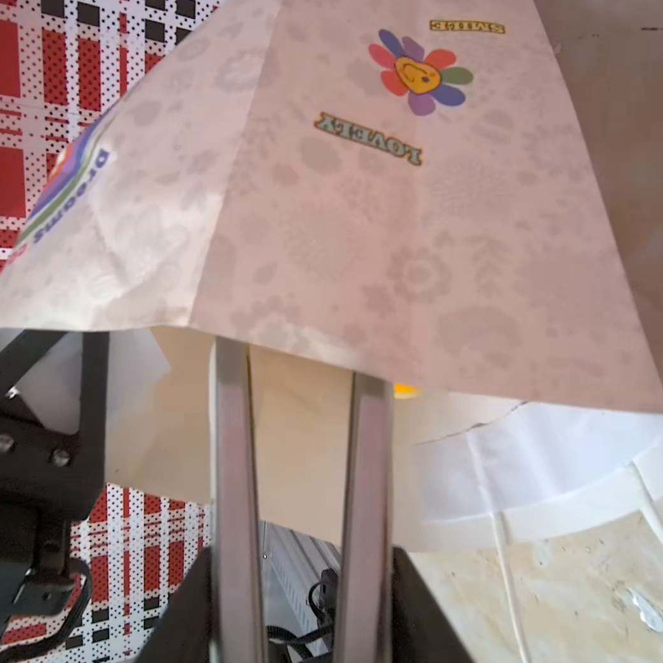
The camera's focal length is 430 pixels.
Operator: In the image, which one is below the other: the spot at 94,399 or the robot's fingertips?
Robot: the robot's fingertips
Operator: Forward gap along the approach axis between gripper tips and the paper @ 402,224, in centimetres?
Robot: 4.1
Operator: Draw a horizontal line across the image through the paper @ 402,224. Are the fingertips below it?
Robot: yes
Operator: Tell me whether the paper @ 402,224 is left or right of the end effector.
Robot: right
